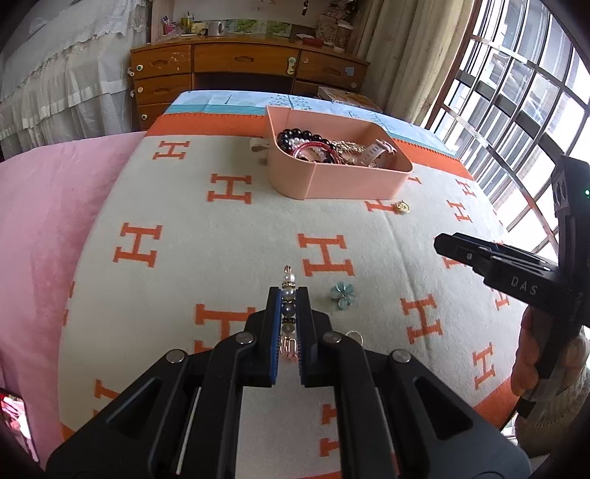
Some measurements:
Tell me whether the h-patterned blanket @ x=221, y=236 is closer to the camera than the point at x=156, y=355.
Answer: no
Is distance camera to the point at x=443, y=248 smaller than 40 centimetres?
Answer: yes
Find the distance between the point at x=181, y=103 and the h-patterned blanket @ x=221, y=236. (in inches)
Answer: 13.2 inches
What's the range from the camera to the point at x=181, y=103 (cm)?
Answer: 35.6 centimetres
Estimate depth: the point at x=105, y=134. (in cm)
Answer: 84.8 centimetres
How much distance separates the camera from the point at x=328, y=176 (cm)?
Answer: 22.0 centimetres
